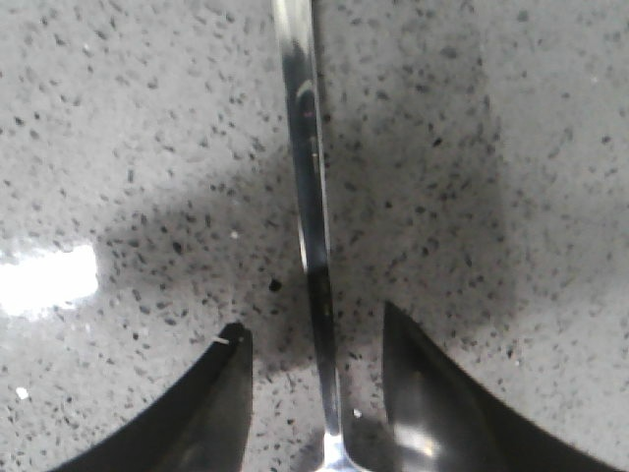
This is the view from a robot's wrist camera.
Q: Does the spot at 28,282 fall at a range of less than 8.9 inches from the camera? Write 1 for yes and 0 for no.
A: 1
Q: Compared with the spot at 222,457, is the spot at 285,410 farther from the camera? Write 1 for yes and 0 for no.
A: 1
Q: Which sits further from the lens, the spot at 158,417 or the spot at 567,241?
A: the spot at 567,241
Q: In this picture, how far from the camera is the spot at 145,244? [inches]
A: 4.9 inches
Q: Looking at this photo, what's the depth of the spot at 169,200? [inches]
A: 4.8 inches
